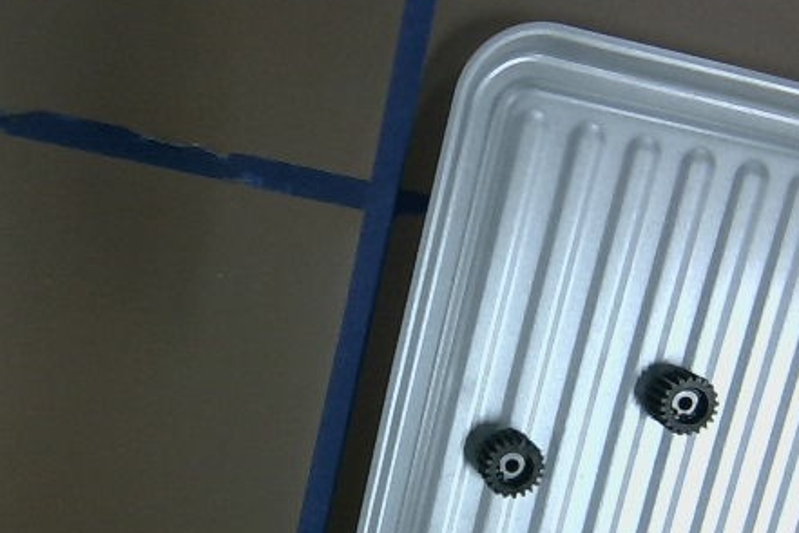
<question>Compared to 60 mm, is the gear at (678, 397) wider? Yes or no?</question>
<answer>no</answer>
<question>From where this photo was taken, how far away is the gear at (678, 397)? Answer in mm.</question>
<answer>290 mm</answer>
